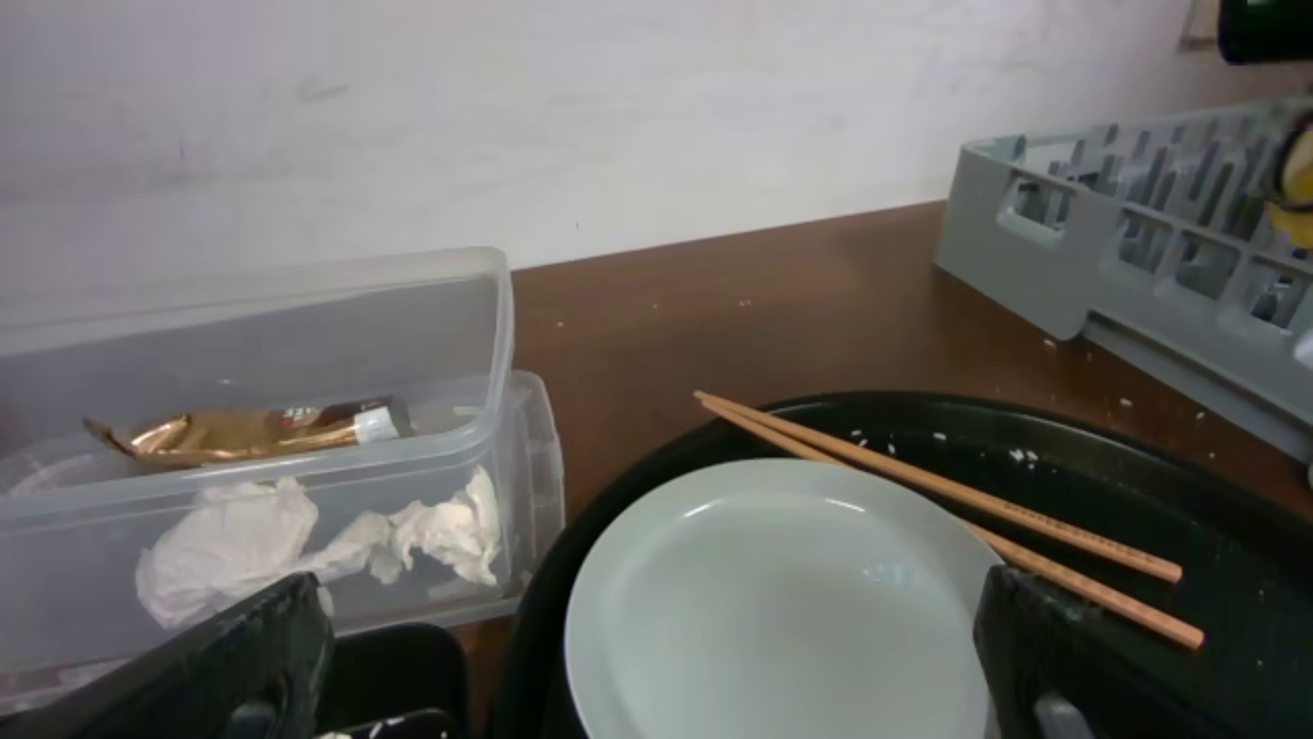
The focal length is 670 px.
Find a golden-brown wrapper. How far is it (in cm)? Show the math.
Location: (249, 434)
Edges: (109, 446), (410, 421)
Apparent size = sqrt((410 - 109)**2 + (446 - 421)**2) = 302 px
Physical size ~ 16.6 cm
Depth = focal length * physical size / apparent size = 670 * 16.6 / 302 = 36.8 cm
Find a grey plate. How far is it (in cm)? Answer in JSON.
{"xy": [780, 598], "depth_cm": 29.5}
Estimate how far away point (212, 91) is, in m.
0.480
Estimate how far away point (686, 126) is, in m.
0.602
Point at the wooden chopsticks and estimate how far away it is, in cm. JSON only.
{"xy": [989, 506], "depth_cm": 32.9}
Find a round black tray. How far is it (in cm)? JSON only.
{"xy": [1231, 493], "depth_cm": 31.8}
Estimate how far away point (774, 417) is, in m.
0.378
